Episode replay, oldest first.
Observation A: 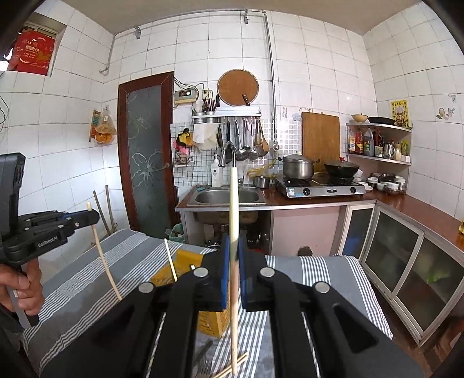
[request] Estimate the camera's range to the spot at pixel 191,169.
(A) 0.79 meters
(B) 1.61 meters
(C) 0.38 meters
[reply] (B)
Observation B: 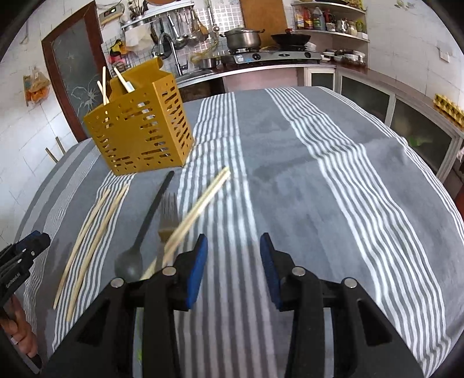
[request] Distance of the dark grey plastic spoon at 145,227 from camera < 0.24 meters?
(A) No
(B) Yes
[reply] (B)
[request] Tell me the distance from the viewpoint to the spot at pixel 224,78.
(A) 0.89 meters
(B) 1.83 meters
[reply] (A)
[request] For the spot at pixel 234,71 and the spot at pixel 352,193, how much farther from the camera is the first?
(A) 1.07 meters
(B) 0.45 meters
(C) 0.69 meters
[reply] (C)
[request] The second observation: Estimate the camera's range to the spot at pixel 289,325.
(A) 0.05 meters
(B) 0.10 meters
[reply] (B)
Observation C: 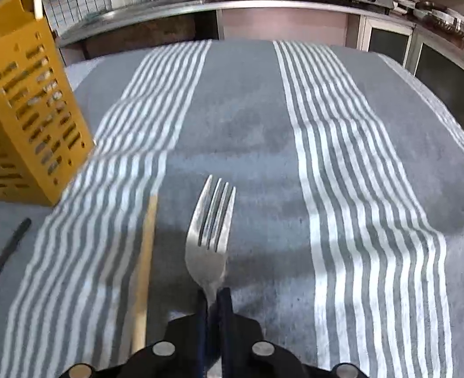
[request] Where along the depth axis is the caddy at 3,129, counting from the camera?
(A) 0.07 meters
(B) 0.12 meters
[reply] (B)
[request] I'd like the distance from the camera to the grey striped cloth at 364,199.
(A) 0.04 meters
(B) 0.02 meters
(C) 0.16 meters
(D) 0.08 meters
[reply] (C)
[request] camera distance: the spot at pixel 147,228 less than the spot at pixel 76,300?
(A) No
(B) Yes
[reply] (A)
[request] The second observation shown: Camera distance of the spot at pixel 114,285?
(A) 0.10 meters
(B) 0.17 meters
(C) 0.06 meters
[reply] (C)
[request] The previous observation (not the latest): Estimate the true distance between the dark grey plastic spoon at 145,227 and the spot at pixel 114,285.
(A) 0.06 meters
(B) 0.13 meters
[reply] (B)
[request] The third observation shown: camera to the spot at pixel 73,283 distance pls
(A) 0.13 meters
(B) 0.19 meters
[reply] (A)
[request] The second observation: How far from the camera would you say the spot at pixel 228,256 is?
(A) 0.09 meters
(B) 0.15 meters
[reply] (B)
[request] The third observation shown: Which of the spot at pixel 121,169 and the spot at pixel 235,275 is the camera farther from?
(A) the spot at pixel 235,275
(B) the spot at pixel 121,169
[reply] (B)
